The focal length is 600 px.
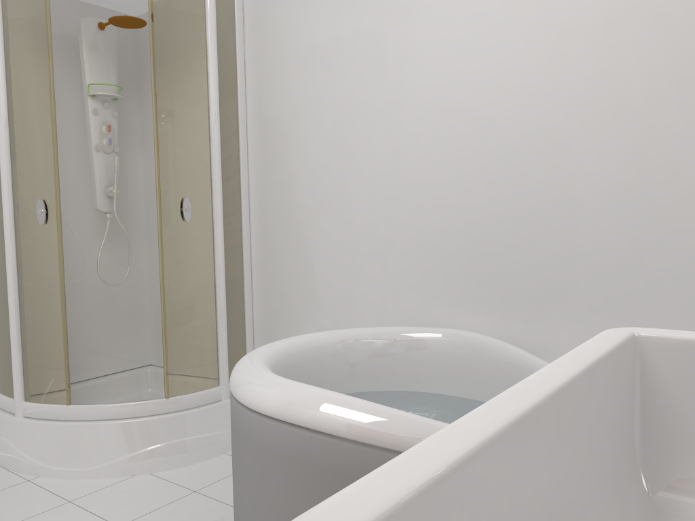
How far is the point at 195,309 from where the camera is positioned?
2.67 meters

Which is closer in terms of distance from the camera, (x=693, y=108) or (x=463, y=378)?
(x=693, y=108)

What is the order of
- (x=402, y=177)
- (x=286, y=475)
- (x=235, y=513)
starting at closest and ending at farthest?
1. (x=286, y=475)
2. (x=235, y=513)
3. (x=402, y=177)

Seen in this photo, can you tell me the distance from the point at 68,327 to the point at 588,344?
3007mm

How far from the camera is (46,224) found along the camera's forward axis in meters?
2.50

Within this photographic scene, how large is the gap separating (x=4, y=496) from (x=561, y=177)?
2428 mm

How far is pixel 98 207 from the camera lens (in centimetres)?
303

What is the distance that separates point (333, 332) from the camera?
220 centimetres

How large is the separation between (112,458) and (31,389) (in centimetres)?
47

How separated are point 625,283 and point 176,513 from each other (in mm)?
1765

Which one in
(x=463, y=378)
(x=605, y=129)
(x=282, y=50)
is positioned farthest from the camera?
(x=282, y=50)

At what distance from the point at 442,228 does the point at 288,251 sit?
81cm

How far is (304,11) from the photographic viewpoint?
105 inches

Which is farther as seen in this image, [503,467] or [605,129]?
[605,129]

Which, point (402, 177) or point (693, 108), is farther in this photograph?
point (402, 177)

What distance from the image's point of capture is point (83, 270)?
317 cm

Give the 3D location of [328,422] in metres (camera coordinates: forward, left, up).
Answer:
(1.39, 0.04, -0.37)

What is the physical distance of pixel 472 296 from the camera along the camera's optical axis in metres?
2.26

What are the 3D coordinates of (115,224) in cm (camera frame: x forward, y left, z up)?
(331, 128, 20)

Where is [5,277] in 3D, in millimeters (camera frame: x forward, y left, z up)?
(2617, 1489, -72)

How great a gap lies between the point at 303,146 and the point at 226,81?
49 cm

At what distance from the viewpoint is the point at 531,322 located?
2134 mm

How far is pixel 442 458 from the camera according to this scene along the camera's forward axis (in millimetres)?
349
